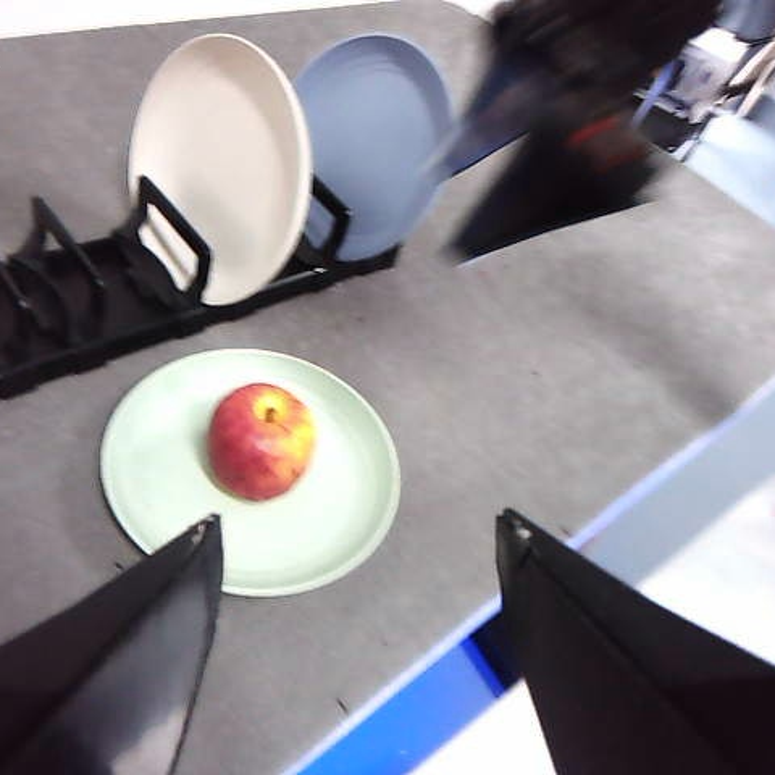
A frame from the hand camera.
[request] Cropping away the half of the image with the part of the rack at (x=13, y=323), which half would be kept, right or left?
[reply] right
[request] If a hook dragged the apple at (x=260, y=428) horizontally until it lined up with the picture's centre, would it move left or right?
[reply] right
